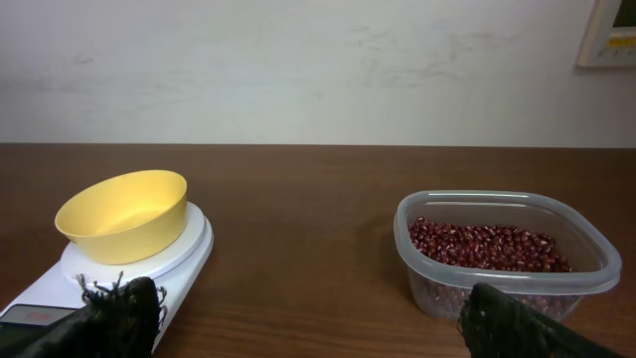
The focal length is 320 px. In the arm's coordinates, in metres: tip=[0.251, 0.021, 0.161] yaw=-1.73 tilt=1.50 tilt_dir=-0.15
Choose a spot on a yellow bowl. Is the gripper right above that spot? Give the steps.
Yellow bowl: pixel (122, 219)
Going straight down, the gripper lands: below the image
Gap right in the image ~ -0.231 m
Gap up in the image ~ 0.231 m
Image right, in the arm's axes = (cos(yaw), sin(yaw)) = (cos(-1.73), sin(-1.73)) = (-0.159, -0.987)
Image up, in the arm's axes = (-sin(yaw), cos(yaw)) = (0.987, -0.159)
Move = gap right * image right + gap up * image up = -0.231 * (-0.159, -0.987) + 0.231 * (0.987, -0.159) = (0.265, 0.191) m
New position = tip + move = (0.251, 0.021) + (0.265, 0.191) = (0.516, 0.212) m
Distance to move = sqrt(0.265**2 + 0.191**2) = 0.327 m
Lined up (within 0.02 m)? 0.327 >= 0.02, so no
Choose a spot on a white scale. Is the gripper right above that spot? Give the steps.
White scale: pixel (173, 267)
Going straight down, the gripper lands: below the image
Gap right in the image ~ -0.148 m
Gap up in the image ~ 0.166 m
Image right, in the arm's axes = (cos(yaw), sin(yaw)) = (cos(-1.73), sin(-1.73)) = (-0.159, -0.987)
Image up, in the arm's axes = (-sin(yaw), cos(yaw)) = (0.987, -0.159)
Move = gap right * image right + gap up * image up = -0.148 * (-0.159, -0.987) + 0.166 * (0.987, -0.159) = (0.187, 0.120) m
New position = tip + move = (0.251, 0.021) + (0.187, 0.120) = (0.438, 0.141) m
Distance to move = sqrt(0.187**2 + 0.120**2) = 0.222 m
Lined up (within 0.02 m)? 0.222 >= 0.02, so no
